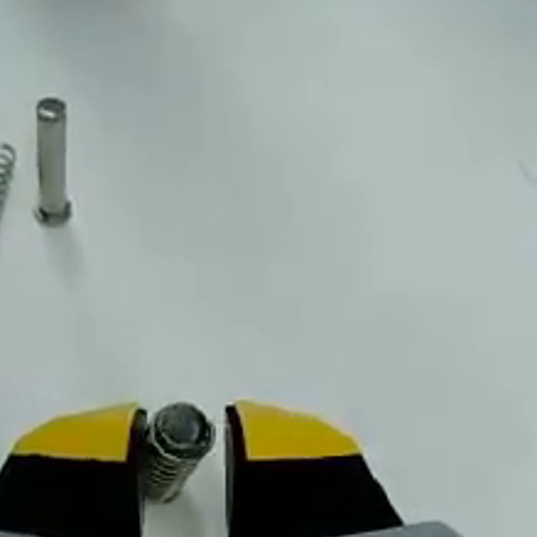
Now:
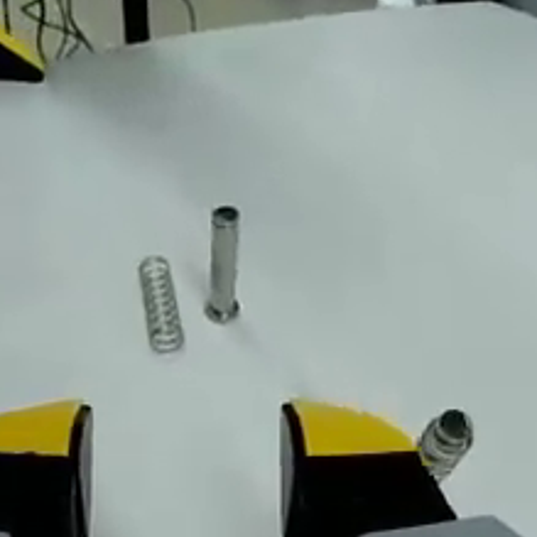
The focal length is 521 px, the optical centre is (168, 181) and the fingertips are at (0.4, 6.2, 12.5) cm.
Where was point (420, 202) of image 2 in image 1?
[334, 152]
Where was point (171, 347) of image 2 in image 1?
out of view
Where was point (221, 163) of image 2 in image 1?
[129, 64]
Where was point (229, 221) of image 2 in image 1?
[55, 116]
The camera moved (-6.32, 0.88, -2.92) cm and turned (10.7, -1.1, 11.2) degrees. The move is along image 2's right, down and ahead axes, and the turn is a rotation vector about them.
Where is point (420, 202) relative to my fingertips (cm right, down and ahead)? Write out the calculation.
Same point in image 1: (334, 152)
Lens distortion: too large to triangulate
Depth by eye ≈ 31.4 cm
Right of the camera ≈ 16.6 cm
Down from the camera ≈ 1.4 cm
Offset = (right, down, depth) - fingertips = (16.6, 1.4, 31.4) - (0.4, 6.2, 12.5) = (16.2, -4.8, 18.9) cm
Would the fingertips close on that exact spot? no
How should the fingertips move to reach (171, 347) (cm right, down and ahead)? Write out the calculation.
Same point in image 1: out of view, so can't triangulate
Depth by eye ≈ 22.5 cm
Right of the camera ≈ 0.1 cm
Down from the camera ≈ 7.5 cm
Offset = (right, down, depth) - fingertips = (0.1, 7.5, 22.5) - (0.4, 6.2, 12.5) = (-0.3, 1.3, 10.0) cm
Would the fingertips close on that exact spot? no
